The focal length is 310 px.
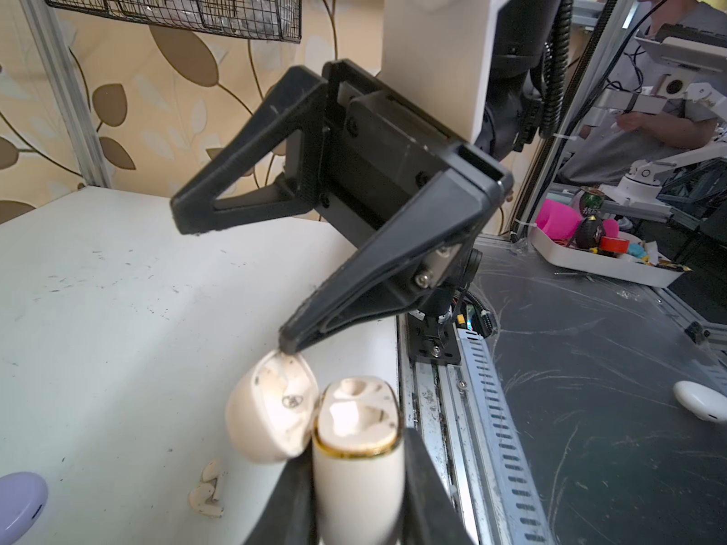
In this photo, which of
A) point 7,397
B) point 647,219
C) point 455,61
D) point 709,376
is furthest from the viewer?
point 647,219

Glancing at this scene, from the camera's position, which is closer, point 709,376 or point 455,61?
point 455,61

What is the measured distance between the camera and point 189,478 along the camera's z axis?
0.880ft

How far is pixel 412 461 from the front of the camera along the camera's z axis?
7.7cm

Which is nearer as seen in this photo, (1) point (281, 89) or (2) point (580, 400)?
(1) point (281, 89)

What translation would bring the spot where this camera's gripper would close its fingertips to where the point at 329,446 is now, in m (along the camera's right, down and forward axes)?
(-0.006, -0.016, -0.028)

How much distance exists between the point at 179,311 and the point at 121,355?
0.271 feet

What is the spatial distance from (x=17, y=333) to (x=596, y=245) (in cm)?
100.3

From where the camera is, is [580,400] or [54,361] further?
[580,400]

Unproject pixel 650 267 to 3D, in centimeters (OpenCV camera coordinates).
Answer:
(58.2, -1.0, 62.2)

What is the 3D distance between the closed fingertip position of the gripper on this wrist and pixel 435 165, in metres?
0.097

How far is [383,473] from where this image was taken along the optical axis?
0.063 metres

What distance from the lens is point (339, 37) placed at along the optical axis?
569 millimetres

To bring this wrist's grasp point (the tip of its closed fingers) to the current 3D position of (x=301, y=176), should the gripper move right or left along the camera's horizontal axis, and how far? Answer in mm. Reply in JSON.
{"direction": "left", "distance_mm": 29}

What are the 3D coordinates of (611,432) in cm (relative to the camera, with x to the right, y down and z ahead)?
(29.0, 17.5, 35.9)

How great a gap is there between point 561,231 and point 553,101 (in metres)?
0.633

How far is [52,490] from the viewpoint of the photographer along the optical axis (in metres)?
0.248

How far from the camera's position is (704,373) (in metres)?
0.457

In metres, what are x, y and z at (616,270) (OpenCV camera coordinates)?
(0.522, -0.003, 0.633)

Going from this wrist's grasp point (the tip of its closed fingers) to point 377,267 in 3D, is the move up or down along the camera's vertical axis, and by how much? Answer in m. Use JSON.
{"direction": "up", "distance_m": 0.052}

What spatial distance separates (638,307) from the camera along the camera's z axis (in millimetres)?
574

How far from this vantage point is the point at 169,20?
49.4cm

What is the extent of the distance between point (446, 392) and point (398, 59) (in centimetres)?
34.3

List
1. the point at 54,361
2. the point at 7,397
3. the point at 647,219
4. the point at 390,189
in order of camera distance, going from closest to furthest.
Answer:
the point at 390,189 → the point at 7,397 → the point at 54,361 → the point at 647,219

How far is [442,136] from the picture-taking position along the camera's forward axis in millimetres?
125

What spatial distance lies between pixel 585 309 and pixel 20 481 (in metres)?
0.738

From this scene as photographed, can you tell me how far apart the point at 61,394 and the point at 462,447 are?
421 mm
